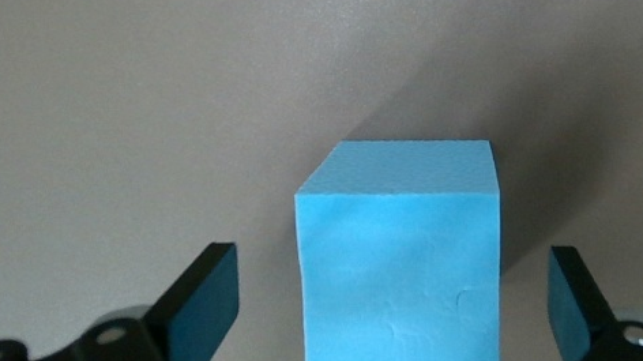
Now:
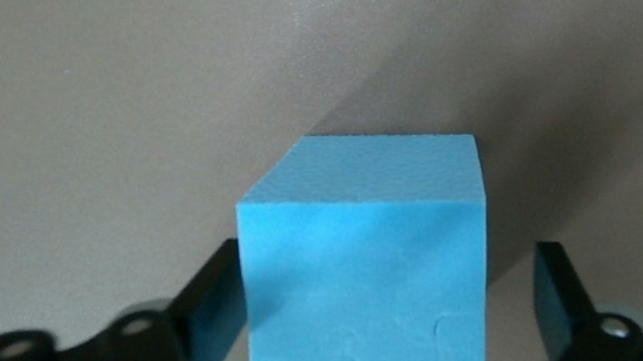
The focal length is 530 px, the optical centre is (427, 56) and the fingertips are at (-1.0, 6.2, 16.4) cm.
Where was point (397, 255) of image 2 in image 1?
[426, 238]
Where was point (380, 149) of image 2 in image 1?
[408, 151]
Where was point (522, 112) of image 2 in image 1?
[532, 120]
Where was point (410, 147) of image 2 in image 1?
[434, 151]
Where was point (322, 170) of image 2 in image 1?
[361, 169]
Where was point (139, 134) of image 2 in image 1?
[199, 139]
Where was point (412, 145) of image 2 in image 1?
[435, 148]
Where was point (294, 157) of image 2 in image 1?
[336, 158]
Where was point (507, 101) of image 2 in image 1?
[518, 111]
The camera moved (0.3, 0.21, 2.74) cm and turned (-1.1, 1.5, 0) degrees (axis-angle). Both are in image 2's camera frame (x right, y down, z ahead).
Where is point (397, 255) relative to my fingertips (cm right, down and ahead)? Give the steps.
Same point in image 1: (426, 238)
Lens distortion: small
Corrected for the turn = (426, 238) rotated by (1.1, -1.5, 0) degrees = (412, 227)
Parallax in y = 227 - 255 = -28 px
Pixels from centre = 227 - 56 = 171 px
Depth = (focal length · move down - pixels from centre · move ahead) / parallax = (530 · 0.21 - 171 · 2.74) / (-28) = (111.3 - 468.54) / (-28) = -357.24 / (-28) = 12.8 cm
Right of the camera = (x - centre x) · depth / focal length = (397 - 427) · 12.8 / 530 = -0.7 cm
Down from the camera = (y - centre y) · depth / focal length = (255 - 56) · 12.8 / 530 = 4.8 cm
From the fingertips = (right, down, depth) - fingertips = (-0.7, 4.8, 12.8) - (-1.0, 6.2, 16.4) = (0.3, -1.4, -3.6) cm
Between the fingers? maybe
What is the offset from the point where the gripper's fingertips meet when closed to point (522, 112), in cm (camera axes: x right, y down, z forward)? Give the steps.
Same point in image 1: (532, 120)
Lens distortion: small
Corrected for the turn = (532, 120) rotated by (1.1, -1.5, 0) degrees = (517, 109)
Parallax in x = 517 - 522 = -5 px, too small to triangulate
Depth by eye ≈ 18.0 cm
Right of the camera = (x - centre x) · depth / focal length = (522 - 427) · 18.0 / 530 = 3.2 cm
Down from the camera = (y - centre y) · depth / focal length = (112 - 56) · 18.0 / 530 = 1.9 cm
From the fingertips = (right, down, depth) - fingertips = (3.2, 1.9, 18.0) - (-1.0, 6.2, 16.4) = (4.2, -4.3, 1.6) cm
Between the fingers? no
